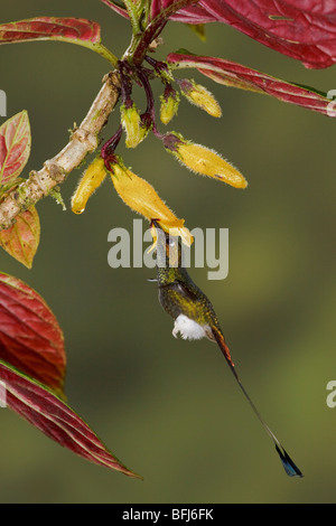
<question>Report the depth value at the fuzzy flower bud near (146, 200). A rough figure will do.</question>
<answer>41 centimetres</answer>
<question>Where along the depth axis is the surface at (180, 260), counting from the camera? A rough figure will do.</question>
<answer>41 centimetres</answer>
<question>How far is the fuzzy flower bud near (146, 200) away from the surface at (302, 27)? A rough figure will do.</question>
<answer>10 centimetres</answer>
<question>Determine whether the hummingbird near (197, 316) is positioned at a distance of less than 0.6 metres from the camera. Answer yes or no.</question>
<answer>Yes</answer>
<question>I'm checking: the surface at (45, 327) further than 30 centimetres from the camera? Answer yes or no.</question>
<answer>Yes</answer>
